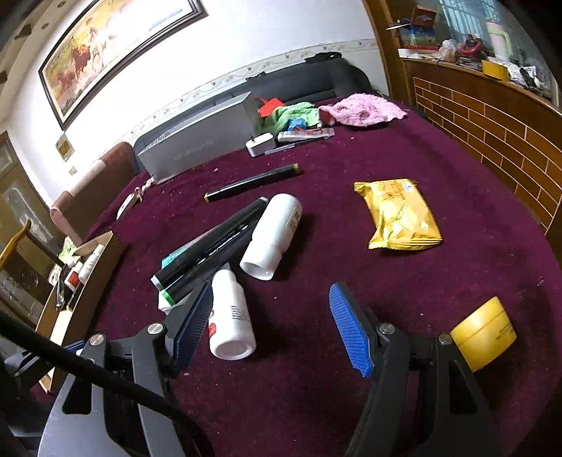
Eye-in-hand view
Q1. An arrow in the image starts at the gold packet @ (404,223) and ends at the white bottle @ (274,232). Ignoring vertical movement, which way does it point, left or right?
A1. left

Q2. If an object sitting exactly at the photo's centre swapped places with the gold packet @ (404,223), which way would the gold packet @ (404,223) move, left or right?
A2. left

